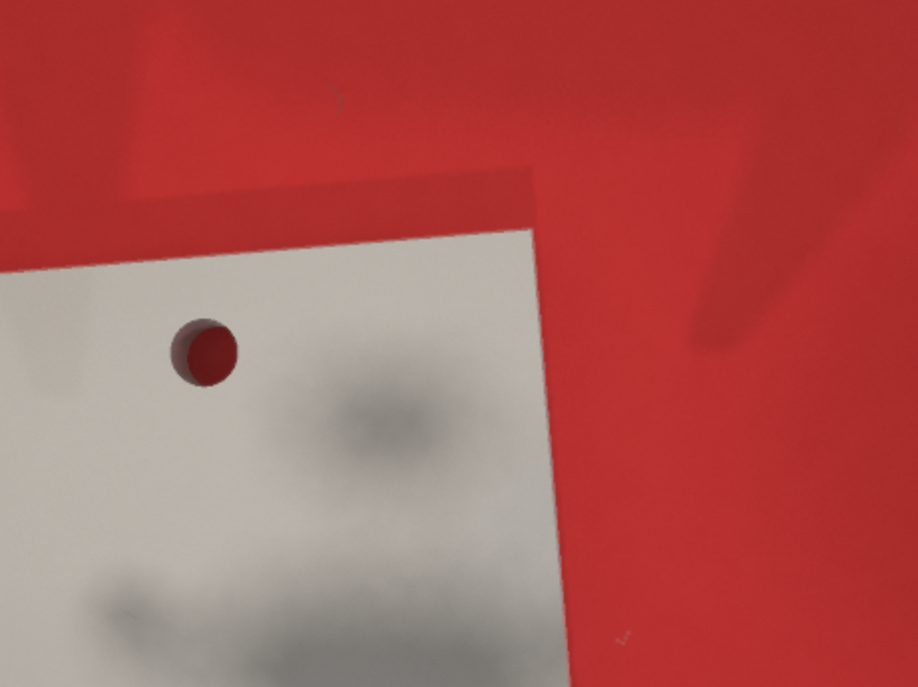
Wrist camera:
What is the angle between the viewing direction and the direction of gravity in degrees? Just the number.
6
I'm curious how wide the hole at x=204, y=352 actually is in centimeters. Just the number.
1.1
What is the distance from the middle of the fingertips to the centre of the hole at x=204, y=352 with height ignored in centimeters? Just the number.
5.4
